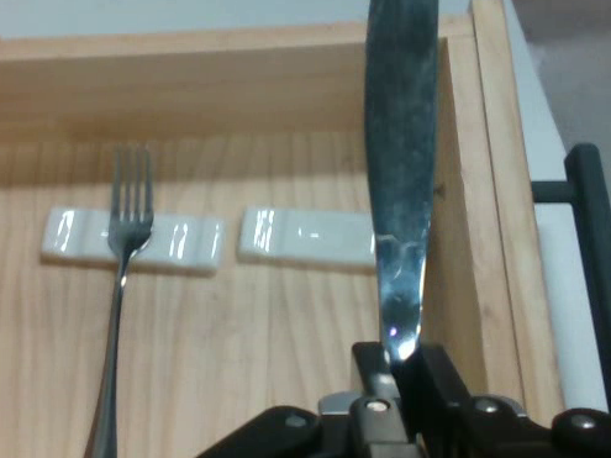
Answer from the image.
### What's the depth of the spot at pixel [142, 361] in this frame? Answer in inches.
approx. 17.7 in

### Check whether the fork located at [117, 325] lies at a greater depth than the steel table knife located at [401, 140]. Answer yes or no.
yes

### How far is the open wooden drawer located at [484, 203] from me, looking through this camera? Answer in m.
approx. 0.383 m

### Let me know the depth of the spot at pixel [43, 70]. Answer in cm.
approx. 45.0 cm

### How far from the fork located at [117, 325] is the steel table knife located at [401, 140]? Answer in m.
approx. 0.323 m

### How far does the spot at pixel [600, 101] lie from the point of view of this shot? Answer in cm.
approx. 128.5 cm

